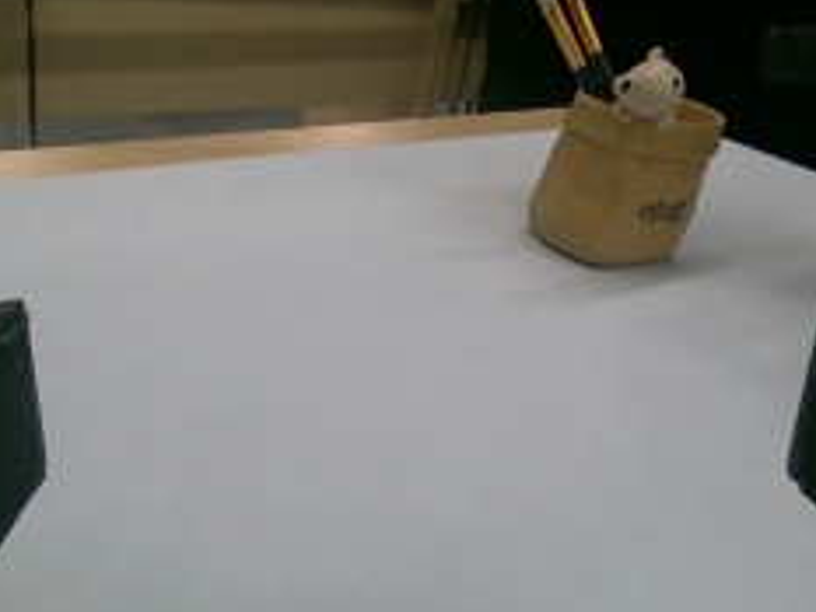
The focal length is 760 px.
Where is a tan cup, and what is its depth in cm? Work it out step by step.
Pixel: (611, 208)
Edge pixels: (552, 150), (693, 202)
Span in the image = √((693 − 552)² + (202 − 150)²) = 150 px
Physical span ≈ 7.5 cm
Depth = focal length × physical span ÷ span in the image = 760 × 7.5 ÷ 150 = 38.0 cm
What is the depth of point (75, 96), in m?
1.570
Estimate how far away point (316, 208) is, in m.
0.412
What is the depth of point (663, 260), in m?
0.410
